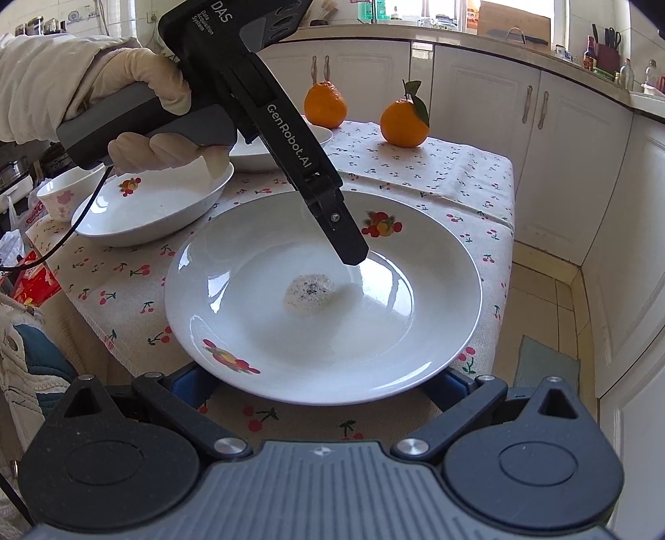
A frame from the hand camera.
point (277, 45) vs point (120, 196) nearer camera:
point (120, 196)
depth to point (296, 388):
4.4 inches
camera-to-point (246, 185) distance:
13.1 inches
point (120, 196) / point (277, 45) distance:
47.2 inches
closer: point (121, 62) or point (419, 459):
point (419, 459)
point (461, 192) camera depth:
13.0 inches
